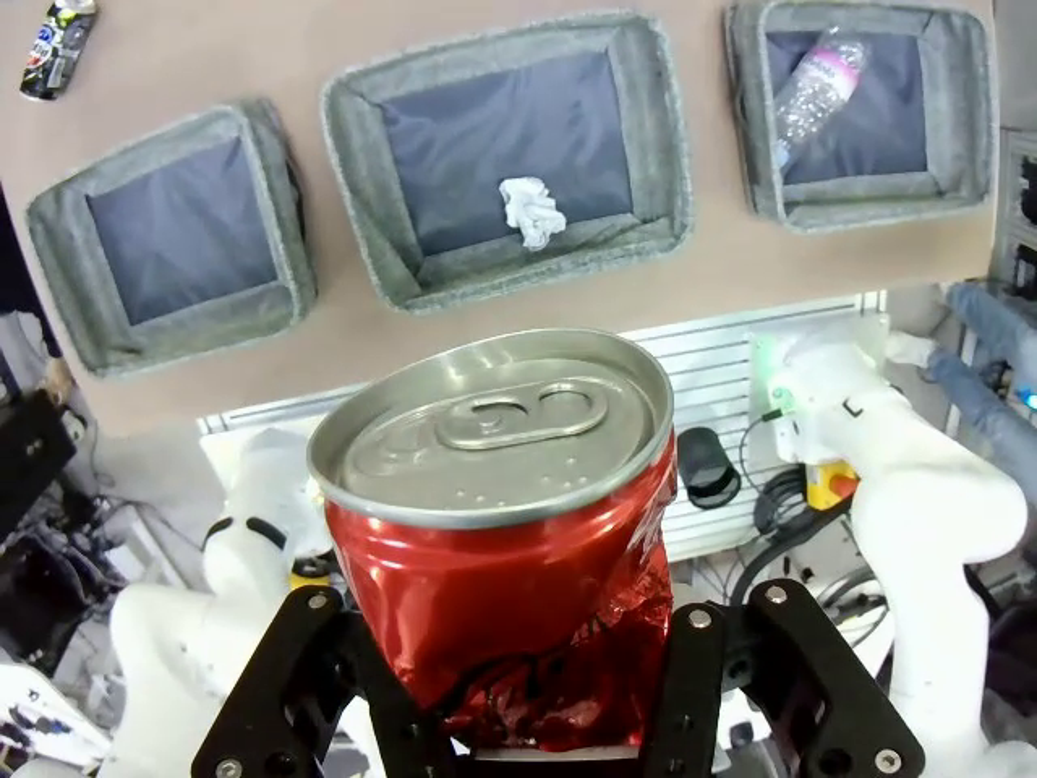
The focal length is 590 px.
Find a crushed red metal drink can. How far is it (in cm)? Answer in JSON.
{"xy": [473, 571], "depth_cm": 9.0}
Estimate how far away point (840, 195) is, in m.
0.53
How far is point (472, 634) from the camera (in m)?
0.09
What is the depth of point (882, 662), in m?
1.13
